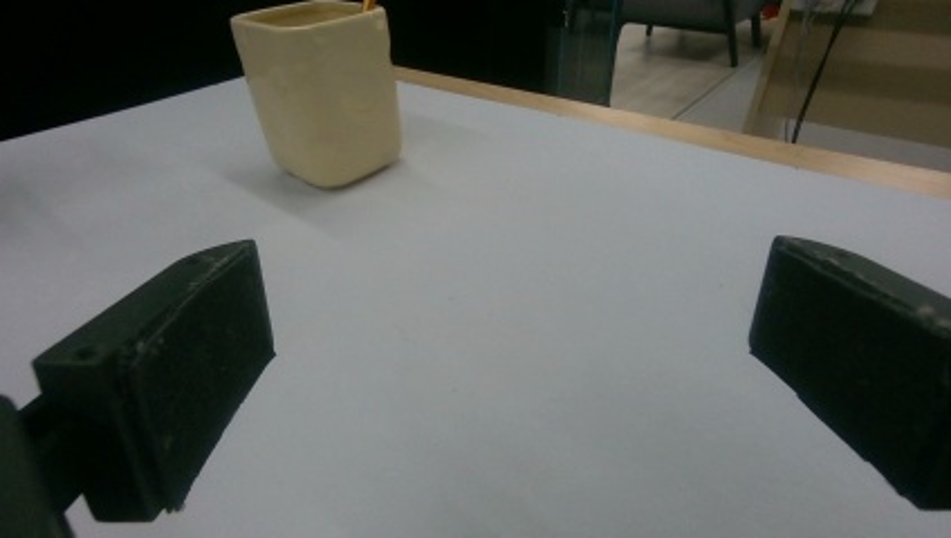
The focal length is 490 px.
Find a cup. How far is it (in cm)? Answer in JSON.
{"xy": [312, 45], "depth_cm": 29.3}
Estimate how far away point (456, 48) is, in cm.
143.9
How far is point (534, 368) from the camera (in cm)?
21.7
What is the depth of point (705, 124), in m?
2.26
